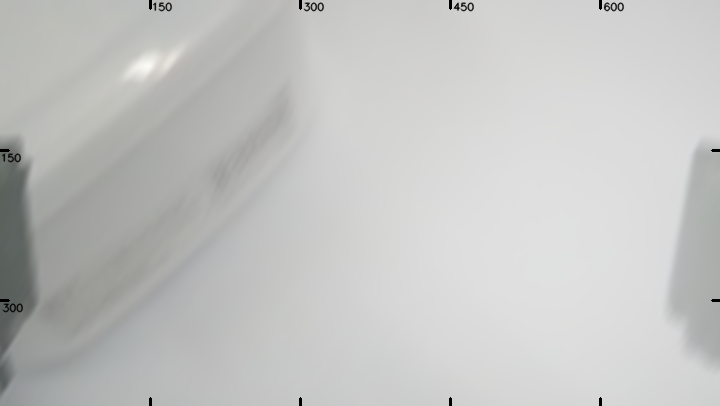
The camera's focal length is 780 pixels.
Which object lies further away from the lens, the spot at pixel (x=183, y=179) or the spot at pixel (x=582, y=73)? The spot at pixel (x=582, y=73), I'd say.
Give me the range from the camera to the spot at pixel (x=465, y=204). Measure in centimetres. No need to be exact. Roughly 18cm.
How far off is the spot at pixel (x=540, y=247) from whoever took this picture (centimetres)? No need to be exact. 18cm.
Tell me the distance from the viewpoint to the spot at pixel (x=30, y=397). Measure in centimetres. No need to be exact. 17cm or so.
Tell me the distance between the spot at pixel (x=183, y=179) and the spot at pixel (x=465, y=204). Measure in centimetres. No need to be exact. Approximately 7cm.
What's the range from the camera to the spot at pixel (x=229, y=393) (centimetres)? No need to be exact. It's about 17cm away.
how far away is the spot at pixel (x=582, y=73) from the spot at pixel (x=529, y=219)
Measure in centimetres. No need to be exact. About 4cm apart.
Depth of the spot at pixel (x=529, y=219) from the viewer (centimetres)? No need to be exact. 18cm.
